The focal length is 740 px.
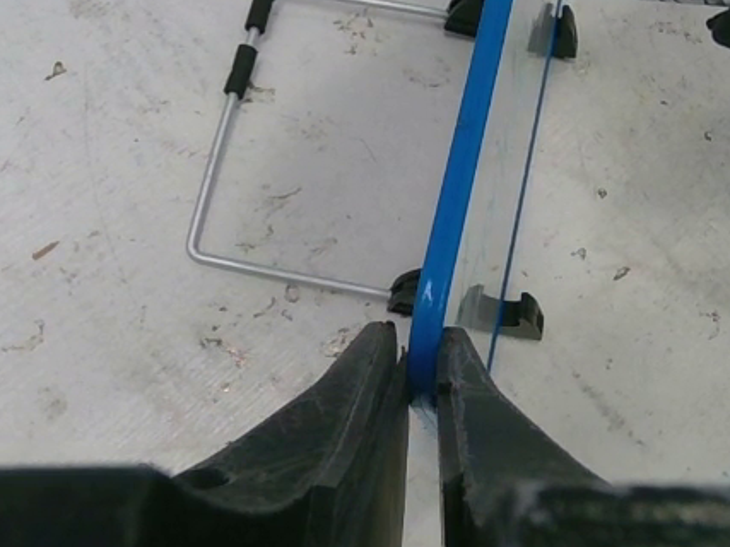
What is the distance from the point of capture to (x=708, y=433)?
1.149 ft

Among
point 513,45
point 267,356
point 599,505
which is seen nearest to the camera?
point 599,505

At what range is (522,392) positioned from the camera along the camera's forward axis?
0.35m

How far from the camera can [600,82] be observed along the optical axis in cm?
40.1

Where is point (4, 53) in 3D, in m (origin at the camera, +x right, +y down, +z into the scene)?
(-0.175, -0.107, 0.377)

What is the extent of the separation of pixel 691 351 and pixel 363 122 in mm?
205

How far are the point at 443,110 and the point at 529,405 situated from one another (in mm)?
159

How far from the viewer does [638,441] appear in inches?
13.65

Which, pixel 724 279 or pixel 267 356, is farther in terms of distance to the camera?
pixel 724 279

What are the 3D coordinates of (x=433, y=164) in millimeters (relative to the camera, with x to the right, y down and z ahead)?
(36, -56, 379)

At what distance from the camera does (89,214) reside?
357mm

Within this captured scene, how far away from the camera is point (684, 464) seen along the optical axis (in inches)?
13.60

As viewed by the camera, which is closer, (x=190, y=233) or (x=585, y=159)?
(x=190, y=233)

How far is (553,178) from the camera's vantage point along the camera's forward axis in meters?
0.38

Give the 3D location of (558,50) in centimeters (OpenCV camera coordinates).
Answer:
(10.8, -12.5, 40.2)

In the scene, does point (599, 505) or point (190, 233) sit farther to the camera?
point (190, 233)

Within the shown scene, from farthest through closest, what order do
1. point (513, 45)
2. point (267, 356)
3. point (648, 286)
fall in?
point (648, 286) → point (267, 356) → point (513, 45)

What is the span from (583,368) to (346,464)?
11.68 inches

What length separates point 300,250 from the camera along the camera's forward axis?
0.36 metres

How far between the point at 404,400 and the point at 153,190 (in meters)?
0.27

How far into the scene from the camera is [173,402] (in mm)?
336

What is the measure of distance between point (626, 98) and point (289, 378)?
23.9cm

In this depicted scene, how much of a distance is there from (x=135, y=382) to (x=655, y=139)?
0.29 meters
